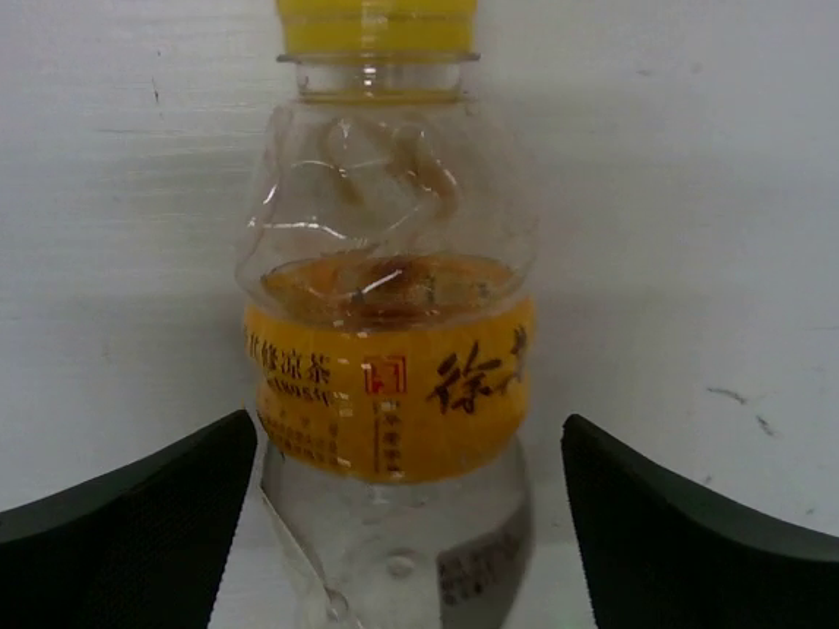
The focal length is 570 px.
Estimate the distance from the fingertips to the yellow cap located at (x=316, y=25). (Unit: millimeters) Number only.

91

